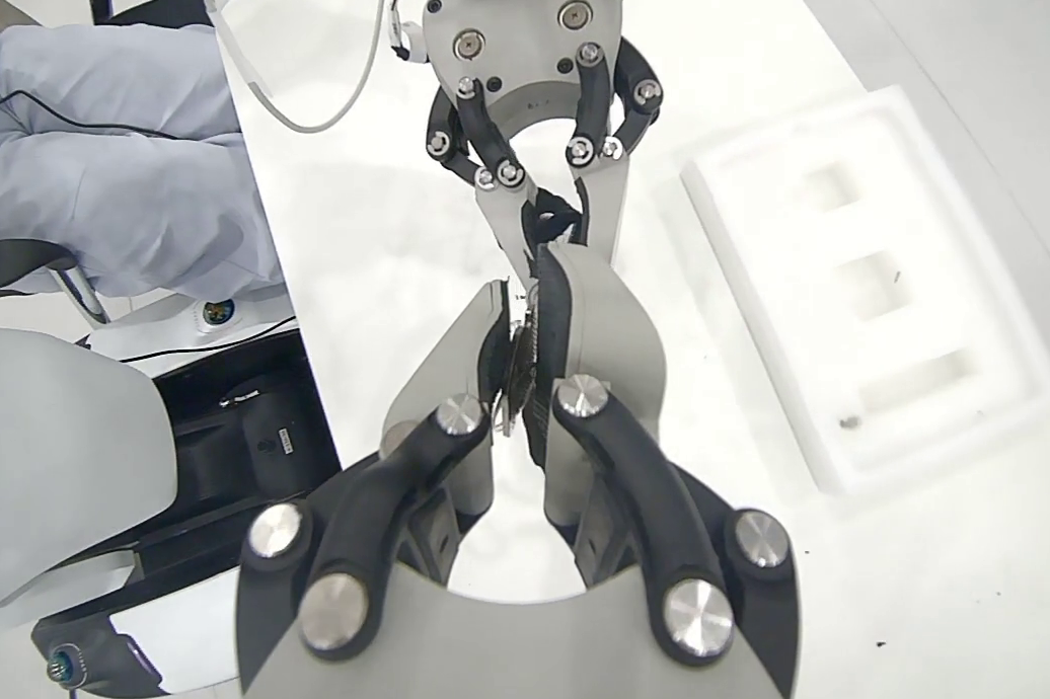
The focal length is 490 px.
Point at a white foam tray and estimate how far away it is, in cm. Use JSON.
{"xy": [861, 231], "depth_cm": 40.3}
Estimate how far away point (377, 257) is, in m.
0.471
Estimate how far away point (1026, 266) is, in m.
0.964
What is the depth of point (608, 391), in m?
0.083
